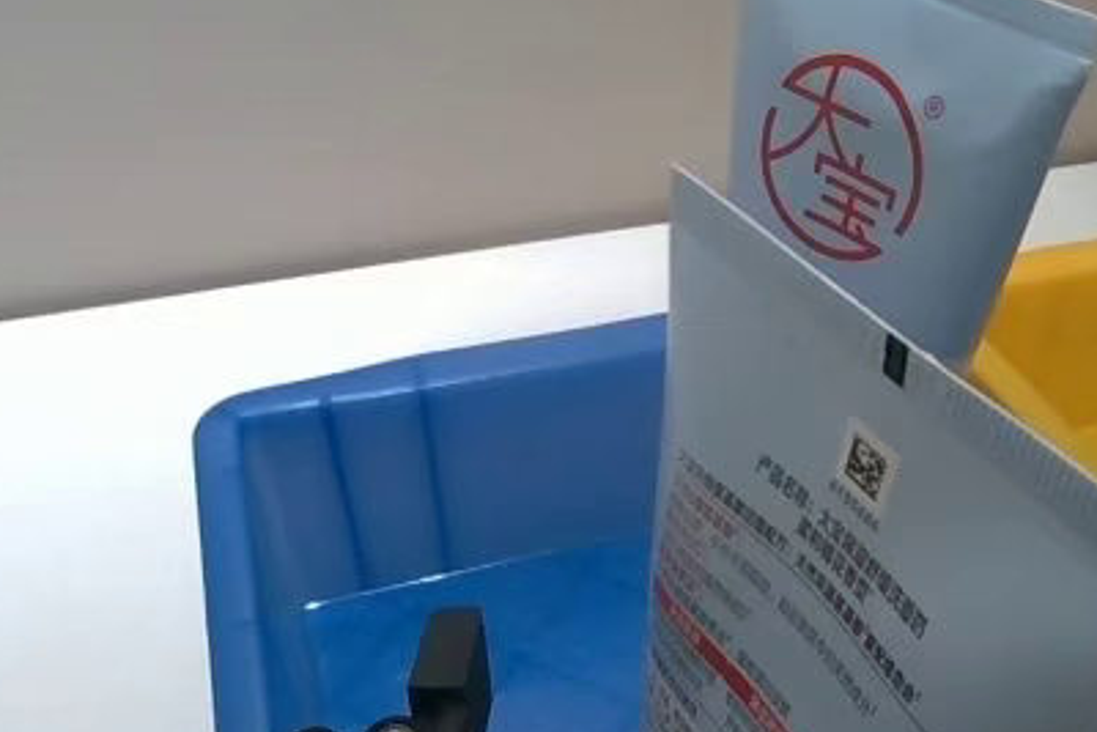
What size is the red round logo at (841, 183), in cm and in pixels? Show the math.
Physical size ≈ 3.8 cm
Endpoints: (841, 53), (841, 259)
Size in pixels = 259 - 53 = 206 px
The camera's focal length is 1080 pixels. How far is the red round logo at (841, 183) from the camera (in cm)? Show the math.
Depth = focal length · physical size / size in pixels = 1080 · 3.8 / 206 = 19.9 cm
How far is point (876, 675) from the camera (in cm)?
13.1
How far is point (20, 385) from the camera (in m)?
0.36
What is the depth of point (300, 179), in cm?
40.4
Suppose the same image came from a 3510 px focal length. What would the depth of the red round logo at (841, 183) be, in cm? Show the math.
Depth = focal length · physical size / size in pixels = 3510 · 3.8 / 206 = 64.7 cm
